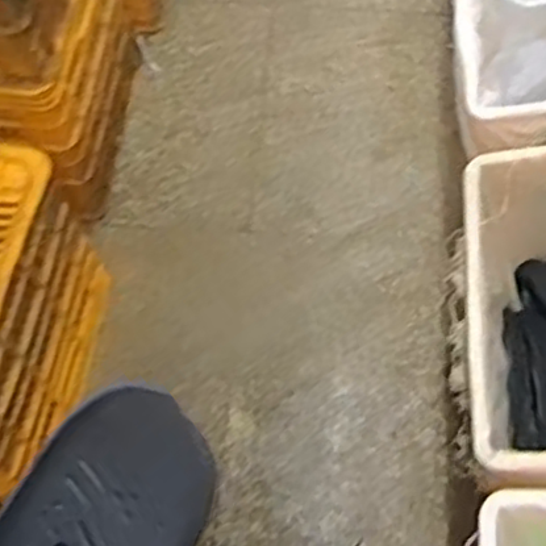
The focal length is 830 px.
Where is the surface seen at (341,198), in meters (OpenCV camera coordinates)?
(0.143, -0.156, 1.712)

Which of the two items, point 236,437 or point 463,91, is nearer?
point 463,91

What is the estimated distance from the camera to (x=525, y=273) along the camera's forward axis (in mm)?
1388

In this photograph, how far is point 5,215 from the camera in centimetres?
125.0

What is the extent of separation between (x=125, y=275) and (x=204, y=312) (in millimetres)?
175

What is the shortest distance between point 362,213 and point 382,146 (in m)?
0.18

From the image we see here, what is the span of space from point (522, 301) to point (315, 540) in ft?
1.76

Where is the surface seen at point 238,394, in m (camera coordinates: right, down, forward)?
(-0.062, 0.223, 1.531)

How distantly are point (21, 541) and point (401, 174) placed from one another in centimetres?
134.2

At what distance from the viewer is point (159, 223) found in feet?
5.58

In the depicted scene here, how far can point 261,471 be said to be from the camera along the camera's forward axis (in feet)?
4.78

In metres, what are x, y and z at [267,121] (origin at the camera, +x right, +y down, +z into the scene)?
(-0.010, -0.329, 1.807)

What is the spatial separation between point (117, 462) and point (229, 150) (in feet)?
4.36

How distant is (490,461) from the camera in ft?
3.23

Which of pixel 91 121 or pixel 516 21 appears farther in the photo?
pixel 91 121

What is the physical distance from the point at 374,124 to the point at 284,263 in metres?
0.39

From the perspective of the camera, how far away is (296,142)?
5.847ft

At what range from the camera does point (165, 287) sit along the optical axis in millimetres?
1655

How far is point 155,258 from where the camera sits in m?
1.68

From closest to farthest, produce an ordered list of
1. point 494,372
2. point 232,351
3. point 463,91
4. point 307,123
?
point 494,372 < point 463,91 < point 232,351 < point 307,123

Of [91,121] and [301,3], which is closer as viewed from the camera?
[91,121]

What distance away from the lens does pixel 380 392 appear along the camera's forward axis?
4.964ft

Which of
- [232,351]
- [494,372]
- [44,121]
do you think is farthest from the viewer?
[232,351]
